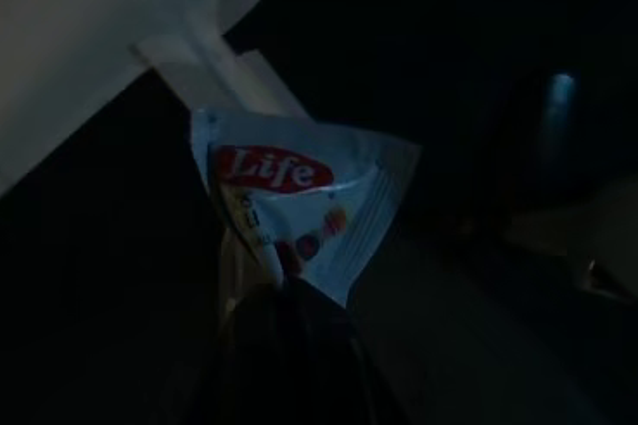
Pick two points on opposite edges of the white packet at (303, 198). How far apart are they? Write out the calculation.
Actual span ~ 3.8 cm
Endpoints: (194, 159), (388, 228)
Span in the image = sqrt((388 - 194)**2 + (228 - 159)**2) = 206 px
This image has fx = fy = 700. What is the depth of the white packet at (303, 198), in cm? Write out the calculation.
Depth = focal length * actual span / span in the image = 700 * 3.8 / 206 = 12.9 cm
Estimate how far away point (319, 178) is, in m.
0.126
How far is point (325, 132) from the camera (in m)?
0.136
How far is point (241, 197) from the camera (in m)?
0.119
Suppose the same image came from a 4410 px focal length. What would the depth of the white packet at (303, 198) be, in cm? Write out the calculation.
Depth = focal length * actual span / span in the image = 4410 * 3.8 / 206 = 81.3 cm
